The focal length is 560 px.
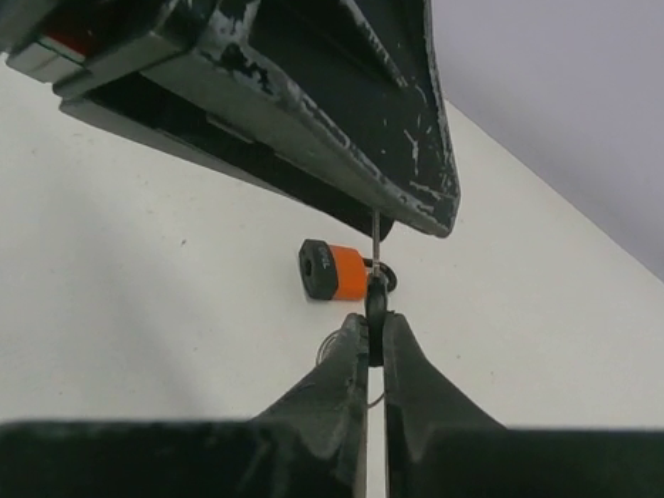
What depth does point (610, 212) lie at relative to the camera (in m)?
0.601

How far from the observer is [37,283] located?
1.101ft

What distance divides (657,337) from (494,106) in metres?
0.350

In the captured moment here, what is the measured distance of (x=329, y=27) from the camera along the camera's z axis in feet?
0.326

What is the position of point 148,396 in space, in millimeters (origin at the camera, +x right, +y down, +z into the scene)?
(-97, 79, 303)

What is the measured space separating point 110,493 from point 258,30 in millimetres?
74

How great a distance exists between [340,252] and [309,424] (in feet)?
1.063

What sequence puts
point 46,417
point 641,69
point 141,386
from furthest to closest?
point 641,69 → point 141,386 → point 46,417

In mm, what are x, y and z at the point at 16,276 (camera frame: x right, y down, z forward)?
(-181, 16, 335)

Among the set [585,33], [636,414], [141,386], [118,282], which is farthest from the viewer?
[585,33]

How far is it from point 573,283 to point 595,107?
221mm

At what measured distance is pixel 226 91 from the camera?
8.2 centimetres

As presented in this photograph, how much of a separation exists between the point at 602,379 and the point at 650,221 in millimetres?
242

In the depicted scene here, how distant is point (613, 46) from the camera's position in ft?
1.846

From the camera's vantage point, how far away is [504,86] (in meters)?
0.672

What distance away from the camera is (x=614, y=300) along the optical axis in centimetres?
49.9

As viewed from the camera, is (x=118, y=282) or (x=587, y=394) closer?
(x=118, y=282)

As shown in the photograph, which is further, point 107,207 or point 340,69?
point 107,207

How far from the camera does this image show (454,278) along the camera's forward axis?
45.1cm

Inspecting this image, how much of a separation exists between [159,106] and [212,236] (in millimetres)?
295

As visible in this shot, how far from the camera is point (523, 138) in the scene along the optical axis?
2.184 ft

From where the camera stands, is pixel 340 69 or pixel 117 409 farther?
pixel 117 409

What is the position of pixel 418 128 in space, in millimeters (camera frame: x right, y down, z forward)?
(19, -26, 120)
